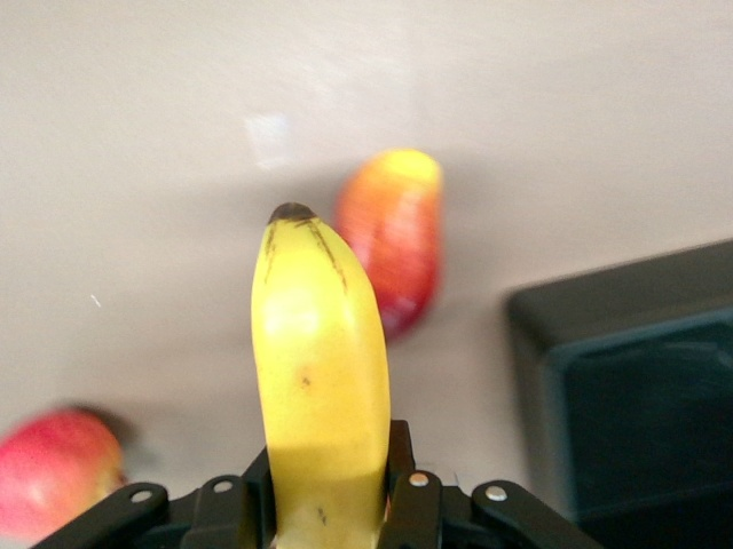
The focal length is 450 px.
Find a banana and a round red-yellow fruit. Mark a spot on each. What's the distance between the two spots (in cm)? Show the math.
Banana: at (318, 345), depth: about 10.6 cm
Round red-yellow fruit: at (62, 458), depth: about 28.0 cm
Offset across the image: about 20.8 cm
Depth offset = 28.0 - 10.6 = 17.4 cm
Total distance = sqrt(offset across the image^2 + depth offset^2) = sqrt(20.8^2 + 17.4^2) = 27.1 cm
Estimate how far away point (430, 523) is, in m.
0.093
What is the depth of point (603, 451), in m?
0.356
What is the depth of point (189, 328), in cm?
30.7
